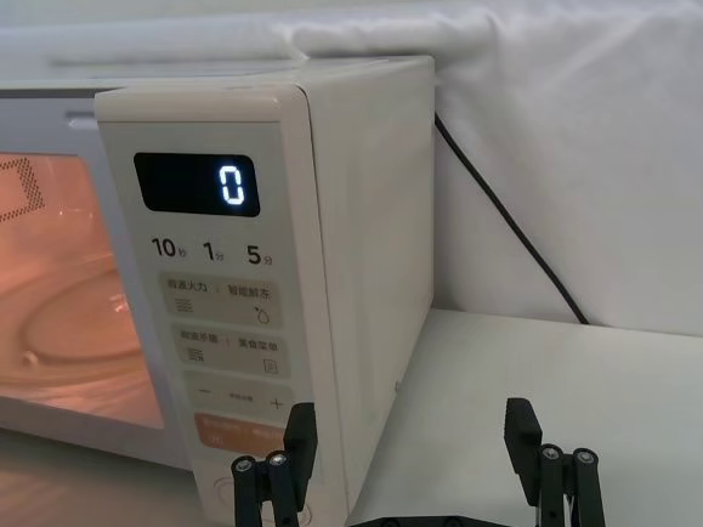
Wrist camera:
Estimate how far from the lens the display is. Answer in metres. 0.186
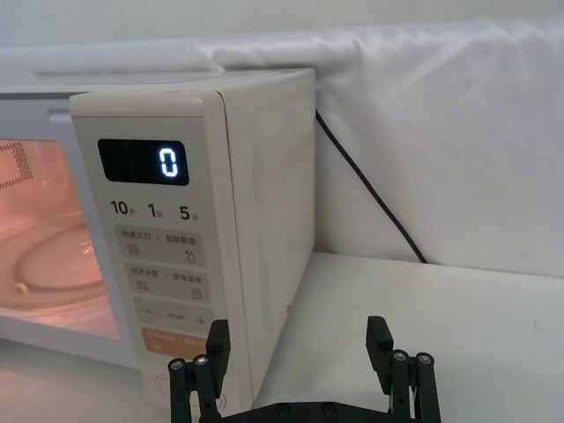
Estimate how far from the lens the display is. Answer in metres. 0.187
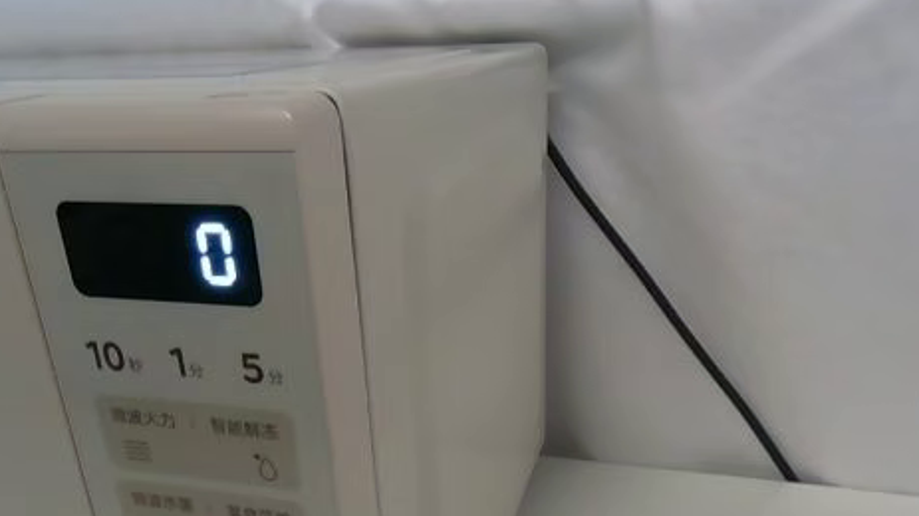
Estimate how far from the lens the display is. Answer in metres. 0.187
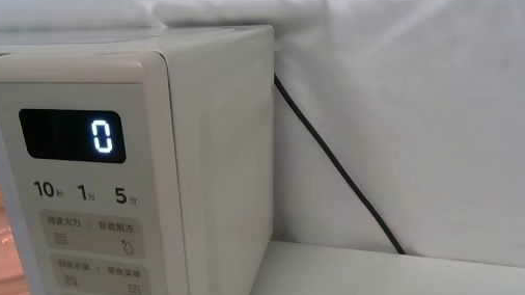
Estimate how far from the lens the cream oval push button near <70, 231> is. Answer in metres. 0.210
